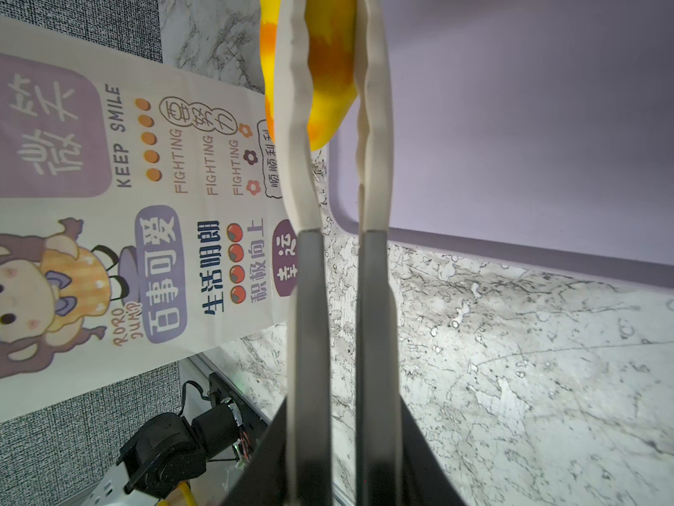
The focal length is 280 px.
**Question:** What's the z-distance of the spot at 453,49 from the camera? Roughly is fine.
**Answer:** 18 centimeters

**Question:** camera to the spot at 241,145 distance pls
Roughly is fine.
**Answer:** 25 centimeters

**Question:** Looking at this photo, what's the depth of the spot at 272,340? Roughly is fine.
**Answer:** 40 centimeters

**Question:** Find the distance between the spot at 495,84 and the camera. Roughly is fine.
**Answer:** 17 centimeters

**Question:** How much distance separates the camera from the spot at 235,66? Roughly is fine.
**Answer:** 37 centimeters

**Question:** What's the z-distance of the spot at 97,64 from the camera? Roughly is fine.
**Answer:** 18 centimeters

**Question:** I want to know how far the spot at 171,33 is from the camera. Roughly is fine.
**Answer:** 50 centimeters

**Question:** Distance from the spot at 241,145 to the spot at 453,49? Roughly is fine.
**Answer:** 18 centimeters

